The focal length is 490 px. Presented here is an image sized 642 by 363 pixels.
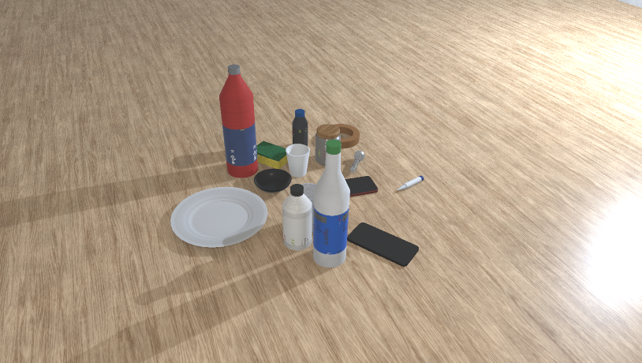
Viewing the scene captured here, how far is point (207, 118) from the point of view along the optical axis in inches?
65.63

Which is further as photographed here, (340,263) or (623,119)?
(623,119)

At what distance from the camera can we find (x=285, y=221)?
1114mm

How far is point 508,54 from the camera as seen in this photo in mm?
2215

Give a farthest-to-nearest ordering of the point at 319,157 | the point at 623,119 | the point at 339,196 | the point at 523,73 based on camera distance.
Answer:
1. the point at 523,73
2. the point at 623,119
3. the point at 319,157
4. the point at 339,196

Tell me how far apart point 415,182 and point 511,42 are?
1.36m

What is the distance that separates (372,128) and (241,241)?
26.80 inches

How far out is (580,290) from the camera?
1060 mm

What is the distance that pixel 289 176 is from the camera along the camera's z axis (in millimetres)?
1355

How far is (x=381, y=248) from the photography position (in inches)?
45.06

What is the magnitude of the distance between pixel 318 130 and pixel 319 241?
0.43 metres

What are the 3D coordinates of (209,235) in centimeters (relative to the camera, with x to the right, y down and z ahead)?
(-26.7, 12.9, 117.9)

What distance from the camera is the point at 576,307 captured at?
40.23 inches

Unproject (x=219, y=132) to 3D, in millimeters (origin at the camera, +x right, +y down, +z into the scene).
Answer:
(-327, -157, 1590)

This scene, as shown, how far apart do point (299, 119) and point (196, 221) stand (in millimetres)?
443

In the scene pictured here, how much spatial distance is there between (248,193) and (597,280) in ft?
2.80

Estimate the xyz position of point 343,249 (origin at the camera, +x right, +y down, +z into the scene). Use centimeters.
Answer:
(5.0, 15.1, 109.1)

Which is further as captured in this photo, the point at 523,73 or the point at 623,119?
the point at 523,73

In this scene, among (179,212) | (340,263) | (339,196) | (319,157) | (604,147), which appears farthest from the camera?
(604,147)

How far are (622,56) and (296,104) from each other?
1.55 meters

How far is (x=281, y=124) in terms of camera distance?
1.65 meters

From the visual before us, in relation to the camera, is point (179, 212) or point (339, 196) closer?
point (339, 196)

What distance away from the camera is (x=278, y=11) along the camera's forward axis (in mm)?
2689
